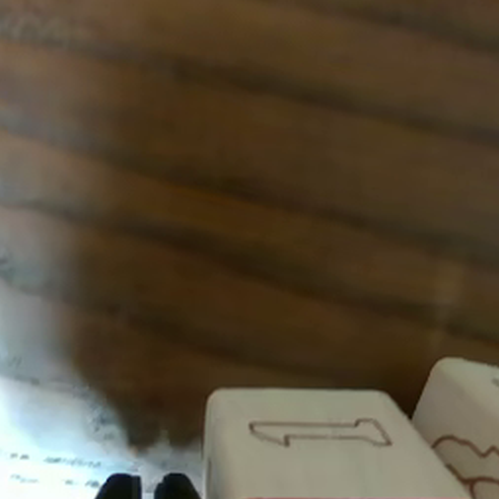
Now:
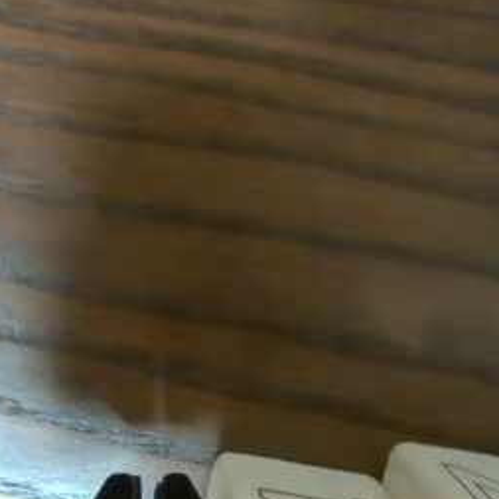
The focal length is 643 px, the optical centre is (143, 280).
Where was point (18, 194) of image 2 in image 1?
[84, 51]
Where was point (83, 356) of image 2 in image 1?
[145, 241]
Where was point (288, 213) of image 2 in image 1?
[386, 91]
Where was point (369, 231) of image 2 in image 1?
[474, 117]
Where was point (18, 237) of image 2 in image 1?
[81, 102]
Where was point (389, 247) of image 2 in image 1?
[494, 137]
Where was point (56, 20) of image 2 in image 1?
out of view
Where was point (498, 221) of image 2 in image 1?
out of view
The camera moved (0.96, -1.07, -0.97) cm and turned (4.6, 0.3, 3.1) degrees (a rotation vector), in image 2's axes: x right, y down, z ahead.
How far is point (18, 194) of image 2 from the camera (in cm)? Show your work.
Same point in image 1: (84, 51)
Lens distortion: small
Corrected for the turn = (84, 51) rotated by (-4.6, -0.3, -3.1) degrees = (71, 111)
Shift in y = 111 - 194 = -83 px
Pixels from centre = 111 - 280 = -169 px
Depth = (focal length * move down - pixels from centre * move ahead) / shift = (643 * (-1.07) - (-169) * (-0.97)) / (-83) = (-688.01 - 163.93) / (-83) = -851.94 / (-83) = 10.3 cm
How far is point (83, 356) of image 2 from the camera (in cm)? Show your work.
Same point in image 1: (145, 241)
Lens distortion: small
Corrected for the turn = (145, 241) rotated by (-4.6, -0.3, -3.1) degrees = (141, 293)
Shift in y = 293 - 356 = -63 px
Pixels from centre = 293 - 280 = 13 px
Depth = (focal length * move down - pixels from centre * move ahead) / shift = (643 * (-1.07) - 13 * (-0.97)) / (-63) = (-688.01 - (-12.61)) / (-63) = -675.4 / (-63) = 10.7 cm
